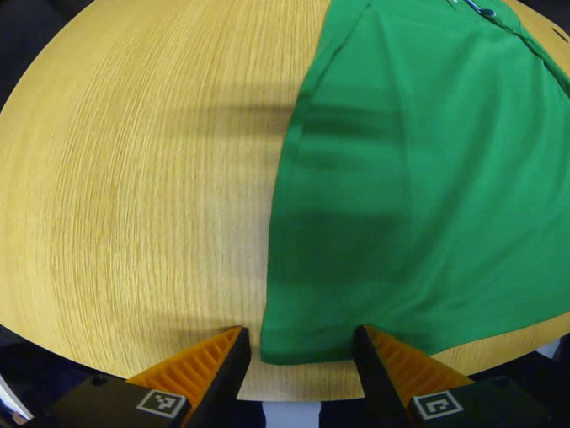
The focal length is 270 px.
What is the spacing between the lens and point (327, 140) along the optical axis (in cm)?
14.4

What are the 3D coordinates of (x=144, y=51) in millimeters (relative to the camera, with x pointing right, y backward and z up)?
(-126, -169, 160)

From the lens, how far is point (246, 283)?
5.44 inches

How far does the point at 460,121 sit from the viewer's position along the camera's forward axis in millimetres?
140

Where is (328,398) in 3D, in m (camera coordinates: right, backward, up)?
(0.024, -0.128, -0.130)

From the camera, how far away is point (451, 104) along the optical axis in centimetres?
14.3

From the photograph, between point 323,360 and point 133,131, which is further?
point 133,131

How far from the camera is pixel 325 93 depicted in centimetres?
14.9

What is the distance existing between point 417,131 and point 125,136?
7.47 inches

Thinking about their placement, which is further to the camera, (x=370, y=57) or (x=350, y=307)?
(x=370, y=57)

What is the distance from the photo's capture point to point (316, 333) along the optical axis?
0.130m

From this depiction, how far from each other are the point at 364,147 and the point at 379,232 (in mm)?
55

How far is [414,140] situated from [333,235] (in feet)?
0.266

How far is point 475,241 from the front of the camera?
129 millimetres

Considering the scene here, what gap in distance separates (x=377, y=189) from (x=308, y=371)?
126mm

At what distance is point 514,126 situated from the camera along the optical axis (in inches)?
5.39

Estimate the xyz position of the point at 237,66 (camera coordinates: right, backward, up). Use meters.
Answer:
(-0.035, -0.159, 0.115)

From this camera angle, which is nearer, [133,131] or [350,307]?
[350,307]

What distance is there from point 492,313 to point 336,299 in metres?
0.109

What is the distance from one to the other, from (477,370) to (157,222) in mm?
245

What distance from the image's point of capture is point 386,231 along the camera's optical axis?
0.135 meters
